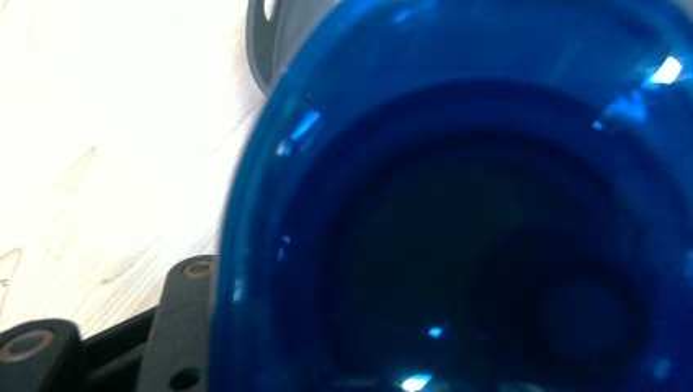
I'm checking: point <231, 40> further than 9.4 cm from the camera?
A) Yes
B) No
A
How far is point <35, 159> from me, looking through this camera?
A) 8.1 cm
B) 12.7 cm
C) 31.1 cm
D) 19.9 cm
D
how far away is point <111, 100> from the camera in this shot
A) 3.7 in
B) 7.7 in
B
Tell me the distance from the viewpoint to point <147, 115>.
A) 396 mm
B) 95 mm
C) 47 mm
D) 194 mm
D
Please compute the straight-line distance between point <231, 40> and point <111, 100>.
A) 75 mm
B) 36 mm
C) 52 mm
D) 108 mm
A
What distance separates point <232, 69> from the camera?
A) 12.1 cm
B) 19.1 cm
B
